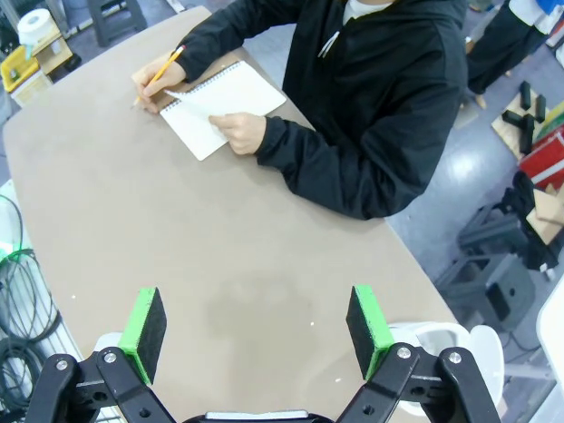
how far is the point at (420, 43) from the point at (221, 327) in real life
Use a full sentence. The direct distance between the point at (221, 327) and the point at (420, 43) works out to 54.5 centimeters.
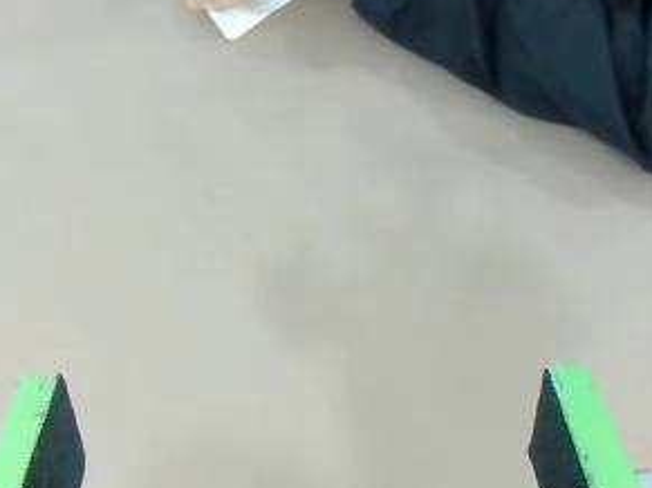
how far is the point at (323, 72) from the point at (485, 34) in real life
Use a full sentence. The direct distance between the point at (485, 34) and the point at (323, 72) works out to 11.6 centimeters.
